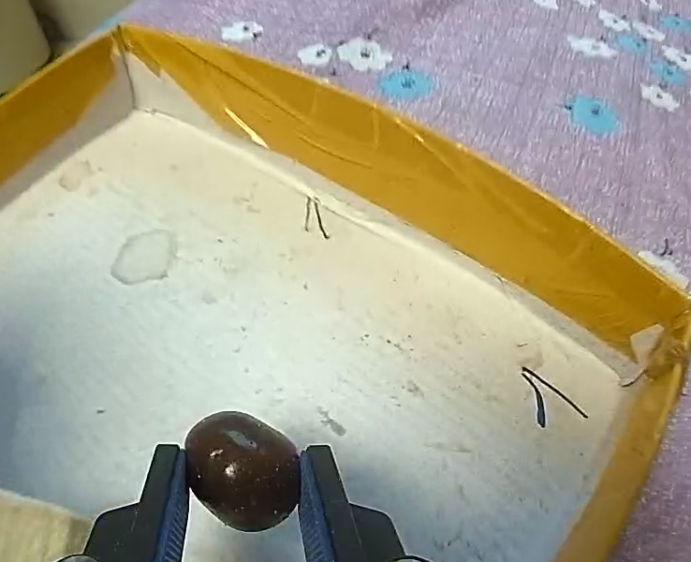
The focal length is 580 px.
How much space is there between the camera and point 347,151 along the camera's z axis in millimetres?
180

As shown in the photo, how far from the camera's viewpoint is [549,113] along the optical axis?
23.1 centimetres

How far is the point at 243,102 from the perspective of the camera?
195 millimetres

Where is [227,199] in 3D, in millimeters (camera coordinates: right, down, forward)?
(-41, -29, 197)

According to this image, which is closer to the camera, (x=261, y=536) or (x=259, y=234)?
(x=261, y=536)

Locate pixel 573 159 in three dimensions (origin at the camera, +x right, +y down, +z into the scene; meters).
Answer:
(0.092, -0.048, 0.214)

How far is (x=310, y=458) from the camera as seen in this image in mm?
109

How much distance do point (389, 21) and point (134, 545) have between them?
266 millimetres

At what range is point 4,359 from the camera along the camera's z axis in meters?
0.160

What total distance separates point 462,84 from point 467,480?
0.171 metres

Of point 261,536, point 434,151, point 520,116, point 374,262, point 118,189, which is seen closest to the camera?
point 261,536

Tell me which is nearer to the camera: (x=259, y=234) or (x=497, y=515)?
(x=497, y=515)

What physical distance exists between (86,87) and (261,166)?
0.079 metres

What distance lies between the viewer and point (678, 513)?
0.133 m

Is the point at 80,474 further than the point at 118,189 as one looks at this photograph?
No

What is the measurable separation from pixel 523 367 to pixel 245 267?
0.298ft

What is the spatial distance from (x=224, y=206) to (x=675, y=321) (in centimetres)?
14.7

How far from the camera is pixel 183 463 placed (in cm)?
10.7

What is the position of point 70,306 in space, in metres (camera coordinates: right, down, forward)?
(-0.089, 0.008, 0.172)

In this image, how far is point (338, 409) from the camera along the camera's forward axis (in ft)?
0.504

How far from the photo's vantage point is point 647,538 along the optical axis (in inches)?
5.14

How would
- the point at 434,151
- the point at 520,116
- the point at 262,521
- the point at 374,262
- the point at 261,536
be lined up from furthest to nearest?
the point at 520,116, the point at 374,262, the point at 434,151, the point at 261,536, the point at 262,521
